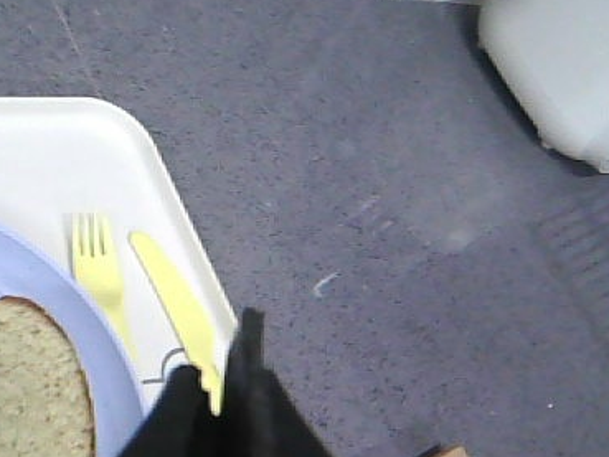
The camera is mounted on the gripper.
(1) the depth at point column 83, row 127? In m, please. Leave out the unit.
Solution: 0.454
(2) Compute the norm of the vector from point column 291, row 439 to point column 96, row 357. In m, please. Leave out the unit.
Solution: 0.281
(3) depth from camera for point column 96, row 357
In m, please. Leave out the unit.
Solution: 0.357
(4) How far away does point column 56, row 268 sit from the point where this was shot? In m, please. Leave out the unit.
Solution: 0.361
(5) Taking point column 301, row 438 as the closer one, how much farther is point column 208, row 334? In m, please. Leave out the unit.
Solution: 0.340
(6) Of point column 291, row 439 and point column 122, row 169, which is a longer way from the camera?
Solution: point column 122, row 169
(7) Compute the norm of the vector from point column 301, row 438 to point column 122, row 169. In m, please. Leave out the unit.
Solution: 0.384
